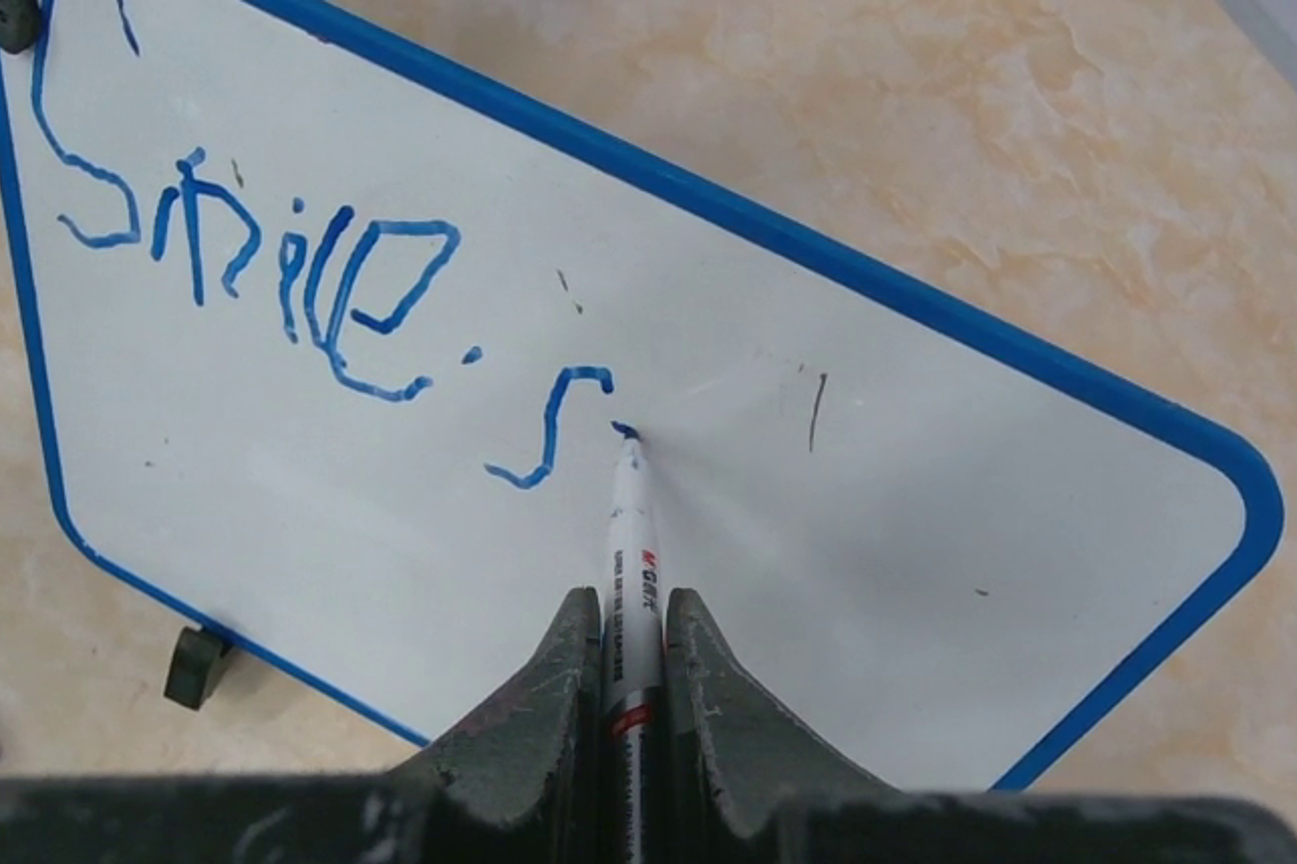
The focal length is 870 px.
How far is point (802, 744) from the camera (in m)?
0.082
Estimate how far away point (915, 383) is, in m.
0.176
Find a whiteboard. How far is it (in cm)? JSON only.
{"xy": [367, 276], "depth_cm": 20.6}
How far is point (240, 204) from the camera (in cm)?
20.6
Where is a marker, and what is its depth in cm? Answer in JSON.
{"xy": [639, 643], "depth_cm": 11.2}
